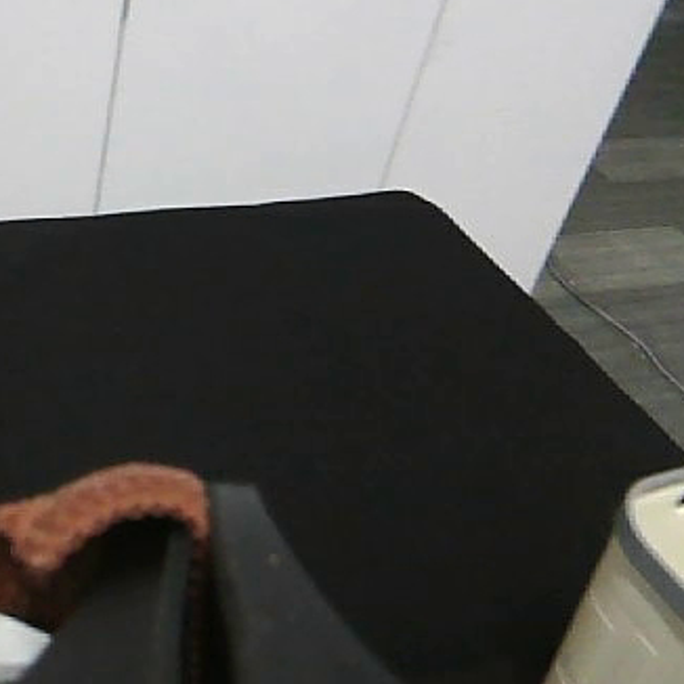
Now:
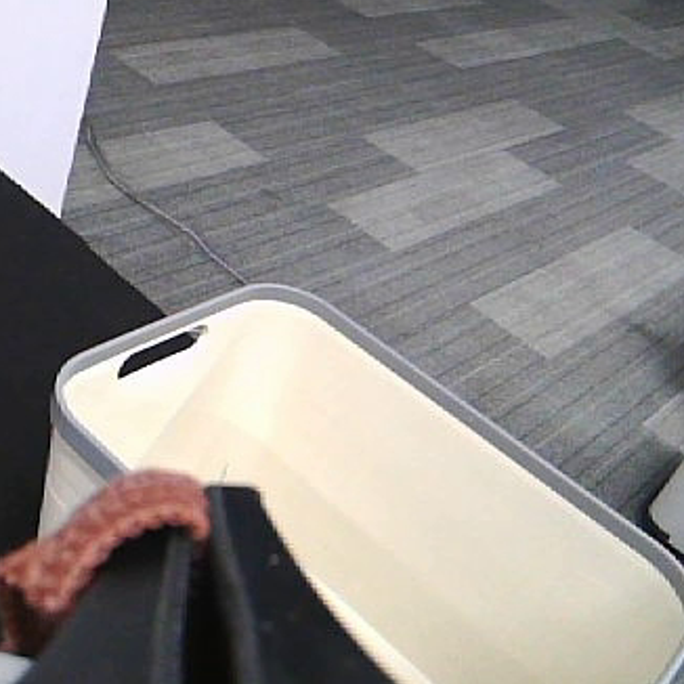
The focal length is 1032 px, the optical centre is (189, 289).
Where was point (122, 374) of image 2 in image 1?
[682, 503]
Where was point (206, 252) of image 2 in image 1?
[657, 367]
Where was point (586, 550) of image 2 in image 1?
out of view
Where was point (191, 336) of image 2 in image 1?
out of view
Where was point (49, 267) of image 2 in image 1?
[547, 369]
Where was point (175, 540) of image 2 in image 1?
on the gripper
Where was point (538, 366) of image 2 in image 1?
out of view
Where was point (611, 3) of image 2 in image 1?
out of view
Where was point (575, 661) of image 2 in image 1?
out of view
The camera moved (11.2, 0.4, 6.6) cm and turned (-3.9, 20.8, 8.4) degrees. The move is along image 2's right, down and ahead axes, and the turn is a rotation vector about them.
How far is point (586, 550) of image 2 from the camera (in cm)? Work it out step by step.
In image 1: out of view, so can't triangulate
Depth by eye ≈ 65.4 cm
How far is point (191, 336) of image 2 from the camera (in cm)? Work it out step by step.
In image 1: out of view, so can't triangulate
Depth by eye ≈ 72.3 cm
